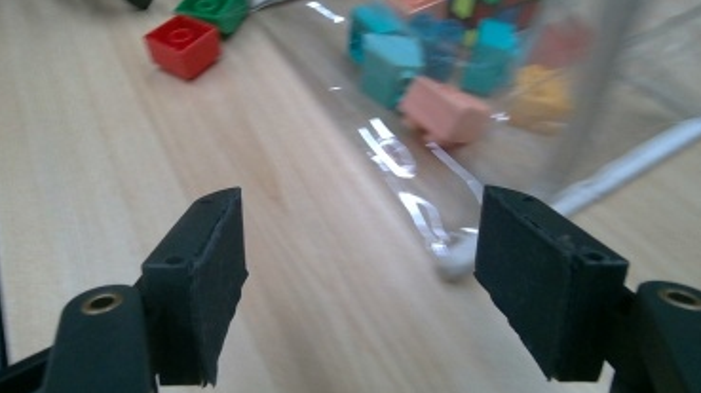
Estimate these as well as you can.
Width-wise, the cube at (183,42) comes in at 4.0 centimeters.
The photo places the cube at (183,42) at a depth of 24.6 centimeters.
